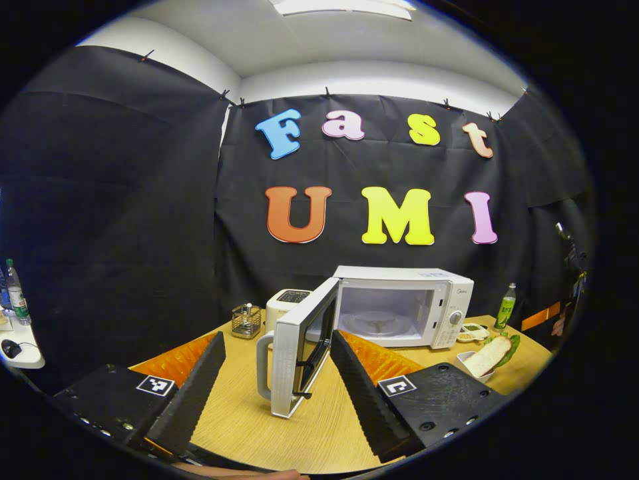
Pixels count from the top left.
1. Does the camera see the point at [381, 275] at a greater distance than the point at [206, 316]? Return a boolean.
False
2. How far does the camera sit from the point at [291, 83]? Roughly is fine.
~1.05 meters.
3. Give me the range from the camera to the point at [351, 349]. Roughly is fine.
~0.12 meters.
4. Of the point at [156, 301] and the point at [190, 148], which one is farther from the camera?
The point at [190, 148].
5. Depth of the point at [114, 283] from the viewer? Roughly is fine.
~0.47 meters.
